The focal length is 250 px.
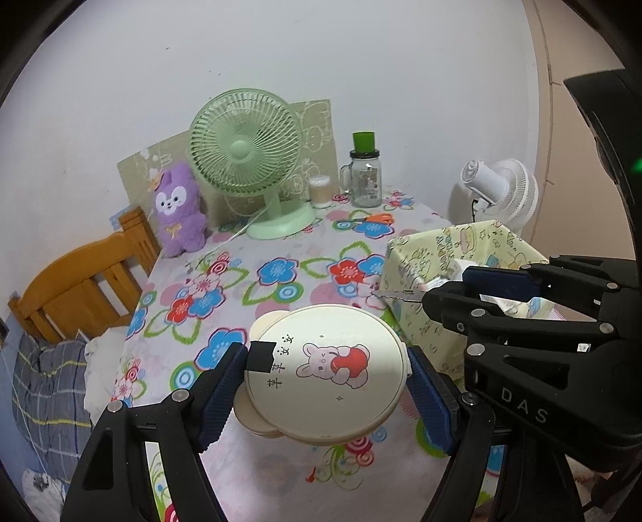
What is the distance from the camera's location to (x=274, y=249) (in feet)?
1.612

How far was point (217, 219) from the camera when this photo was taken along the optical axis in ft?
2.059

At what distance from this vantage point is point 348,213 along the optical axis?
578mm

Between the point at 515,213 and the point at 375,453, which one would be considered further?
the point at 515,213

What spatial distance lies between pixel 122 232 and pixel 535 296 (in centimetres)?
80.7

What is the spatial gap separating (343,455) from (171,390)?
23.4 cm

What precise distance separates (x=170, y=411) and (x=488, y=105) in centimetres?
112.4

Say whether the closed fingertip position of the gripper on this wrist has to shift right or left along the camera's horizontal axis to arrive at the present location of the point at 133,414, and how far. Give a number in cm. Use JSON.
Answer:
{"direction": "left", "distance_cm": 7.0}

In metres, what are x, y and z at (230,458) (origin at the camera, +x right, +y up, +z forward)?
(-0.097, -0.185, 0.195)

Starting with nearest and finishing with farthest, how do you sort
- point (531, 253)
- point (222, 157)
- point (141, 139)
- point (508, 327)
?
1. point (508, 327)
2. point (531, 253)
3. point (222, 157)
4. point (141, 139)

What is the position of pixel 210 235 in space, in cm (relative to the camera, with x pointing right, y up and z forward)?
(-29.9, 11.9, 59.6)

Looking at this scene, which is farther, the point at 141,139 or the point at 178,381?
the point at 141,139

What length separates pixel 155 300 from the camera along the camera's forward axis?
16.30 inches

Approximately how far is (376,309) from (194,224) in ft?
1.496

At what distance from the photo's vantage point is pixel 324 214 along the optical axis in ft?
1.935

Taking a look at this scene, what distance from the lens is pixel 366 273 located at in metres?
0.396

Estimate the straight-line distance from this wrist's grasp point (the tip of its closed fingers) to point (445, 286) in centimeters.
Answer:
8.7

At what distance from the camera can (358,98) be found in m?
0.536

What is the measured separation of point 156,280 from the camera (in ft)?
1.554

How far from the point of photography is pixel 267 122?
13.58 inches

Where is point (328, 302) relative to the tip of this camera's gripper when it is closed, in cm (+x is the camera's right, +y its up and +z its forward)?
(0.7, 0.3, 22.7)

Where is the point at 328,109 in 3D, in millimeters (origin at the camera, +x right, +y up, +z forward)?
(11, 450, 540)

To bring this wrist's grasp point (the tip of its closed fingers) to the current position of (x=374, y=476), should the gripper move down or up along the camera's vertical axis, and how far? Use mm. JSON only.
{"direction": "down", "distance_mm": 145}

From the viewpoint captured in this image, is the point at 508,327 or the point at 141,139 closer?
the point at 508,327

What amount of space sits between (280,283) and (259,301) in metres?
0.049

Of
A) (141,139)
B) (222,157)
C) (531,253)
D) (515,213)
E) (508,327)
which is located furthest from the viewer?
(515,213)

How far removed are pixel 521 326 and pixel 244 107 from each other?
0.451m
